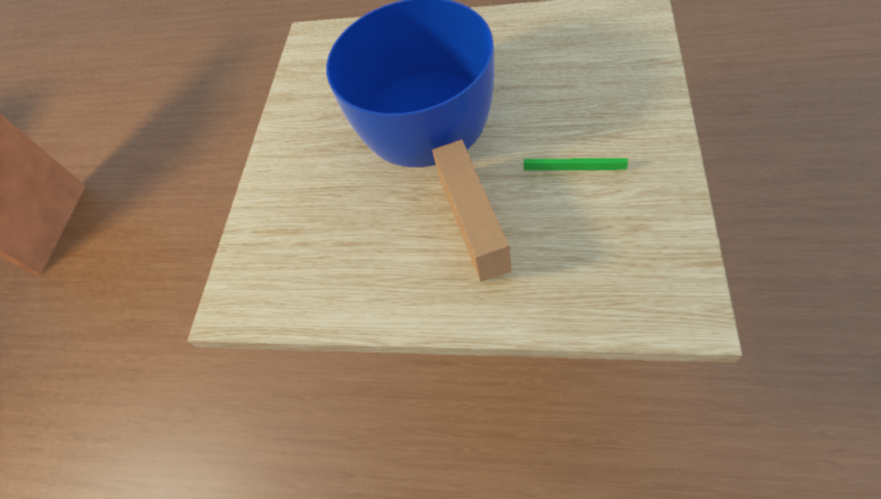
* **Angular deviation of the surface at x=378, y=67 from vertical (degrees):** 11
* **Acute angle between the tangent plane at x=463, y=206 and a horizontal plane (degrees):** 0
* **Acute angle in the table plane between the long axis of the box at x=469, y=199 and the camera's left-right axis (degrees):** 73
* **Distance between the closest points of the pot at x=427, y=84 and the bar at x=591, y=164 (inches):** 3.4
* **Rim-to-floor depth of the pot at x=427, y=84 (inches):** 5.2
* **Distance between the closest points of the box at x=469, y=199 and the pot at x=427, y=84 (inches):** 0.5
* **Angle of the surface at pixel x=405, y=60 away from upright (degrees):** 13
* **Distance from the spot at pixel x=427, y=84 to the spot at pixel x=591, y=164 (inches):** 13.0
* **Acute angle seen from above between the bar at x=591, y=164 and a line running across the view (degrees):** 7
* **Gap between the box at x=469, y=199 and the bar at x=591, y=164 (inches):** 3.1
